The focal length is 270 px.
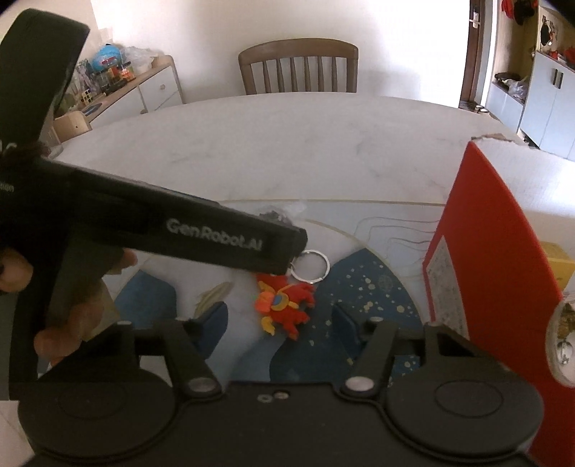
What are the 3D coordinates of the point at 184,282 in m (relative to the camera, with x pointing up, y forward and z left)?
(-0.030, 0.200, 0.077)

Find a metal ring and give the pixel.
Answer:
[310,265]

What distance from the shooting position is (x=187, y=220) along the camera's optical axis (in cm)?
8.3

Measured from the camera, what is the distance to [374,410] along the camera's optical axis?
4.7 centimetres

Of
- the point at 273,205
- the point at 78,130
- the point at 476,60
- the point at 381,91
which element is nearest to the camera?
the point at 273,205

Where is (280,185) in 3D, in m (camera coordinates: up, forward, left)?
(0.059, 0.260, 0.002)

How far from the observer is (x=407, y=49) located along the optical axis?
78.4 cm

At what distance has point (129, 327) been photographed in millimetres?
79

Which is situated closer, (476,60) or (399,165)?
(399,165)

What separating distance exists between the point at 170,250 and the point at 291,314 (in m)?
0.096

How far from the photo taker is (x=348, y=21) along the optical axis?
73.9cm

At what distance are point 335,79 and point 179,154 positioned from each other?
33.23 inches

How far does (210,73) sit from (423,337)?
1235 millimetres

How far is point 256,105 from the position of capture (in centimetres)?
40.3

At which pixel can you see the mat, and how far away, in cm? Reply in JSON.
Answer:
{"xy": [377, 287], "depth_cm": 18.0}

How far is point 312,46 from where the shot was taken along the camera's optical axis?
79.0 cm

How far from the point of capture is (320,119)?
347 millimetres

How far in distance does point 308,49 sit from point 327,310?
99.9 cm

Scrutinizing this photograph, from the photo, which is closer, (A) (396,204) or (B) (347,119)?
(A) (396,204)
